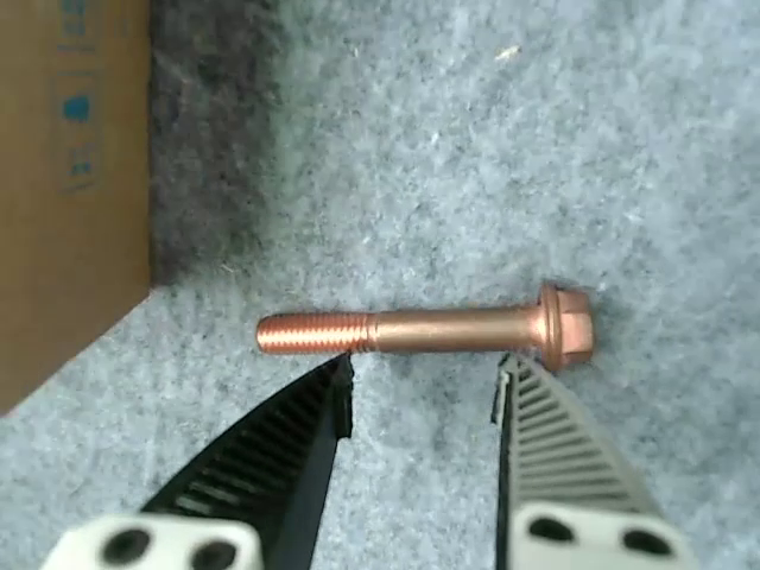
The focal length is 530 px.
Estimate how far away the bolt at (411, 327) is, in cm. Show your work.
Actual size ≈ 7.7 cm
Opposite edges: (257, 327), (593, 327)
Size in pixels = 593 - 257 = 336 px
Depth = focal length * actual size / size in pixels = 530 * 7.7 / 336 = 12.1 cm
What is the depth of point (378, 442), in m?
0.142
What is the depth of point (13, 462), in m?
0.163
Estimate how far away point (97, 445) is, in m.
0.156
